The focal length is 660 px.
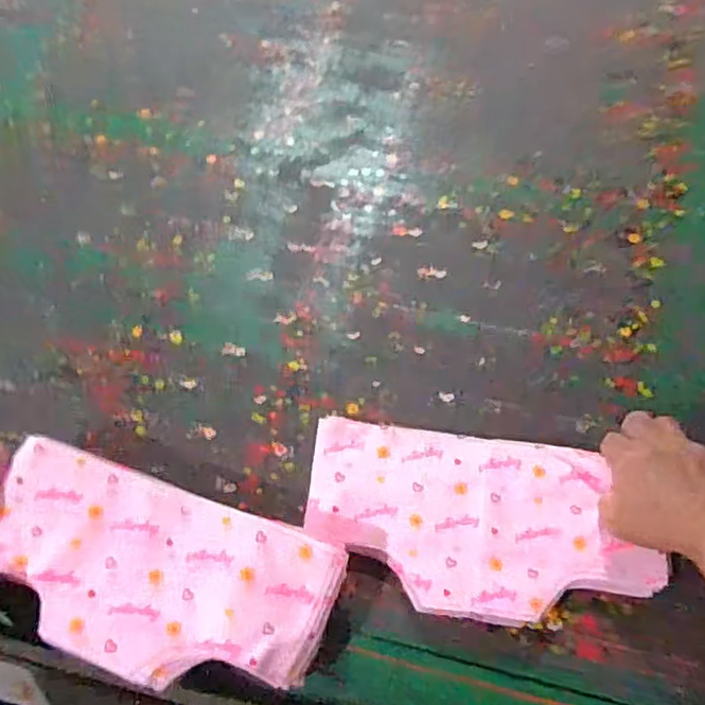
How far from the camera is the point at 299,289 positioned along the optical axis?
762mm

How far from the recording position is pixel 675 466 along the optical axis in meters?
0.556

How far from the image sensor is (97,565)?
1.764 ft

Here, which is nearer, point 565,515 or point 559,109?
point 565,515

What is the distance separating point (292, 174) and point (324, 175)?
41 millimetres

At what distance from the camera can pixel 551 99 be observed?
2.948 feet

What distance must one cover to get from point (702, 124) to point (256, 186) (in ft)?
1.803

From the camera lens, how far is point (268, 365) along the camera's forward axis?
0.716 meters

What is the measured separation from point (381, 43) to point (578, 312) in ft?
1.559

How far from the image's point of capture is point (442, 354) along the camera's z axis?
72.0 cm

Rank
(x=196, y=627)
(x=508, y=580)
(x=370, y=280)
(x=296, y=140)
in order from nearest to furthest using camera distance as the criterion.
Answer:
(x=196, y=627) < (x=508, y=580) < (x=370, y=280) < (x=296, y=140)

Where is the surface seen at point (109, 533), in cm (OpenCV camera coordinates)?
(-21.2, 15.9, 55.3)

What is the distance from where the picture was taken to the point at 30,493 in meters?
0.568

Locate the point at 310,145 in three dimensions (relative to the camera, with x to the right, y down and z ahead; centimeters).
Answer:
(-5.4, -25.4, 86.6)

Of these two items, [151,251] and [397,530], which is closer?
[397,530]

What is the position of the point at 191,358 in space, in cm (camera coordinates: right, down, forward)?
(-17.6, 1.0, 71.9)

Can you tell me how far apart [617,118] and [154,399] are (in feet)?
2.182

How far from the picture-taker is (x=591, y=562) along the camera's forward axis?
23.01 inches

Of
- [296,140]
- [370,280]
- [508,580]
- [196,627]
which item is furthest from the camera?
[296,140]

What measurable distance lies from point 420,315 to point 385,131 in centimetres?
27.7

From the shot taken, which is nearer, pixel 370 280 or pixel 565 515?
pixel 565 515

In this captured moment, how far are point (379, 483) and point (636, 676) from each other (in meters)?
0.280

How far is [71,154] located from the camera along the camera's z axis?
2.820 ft
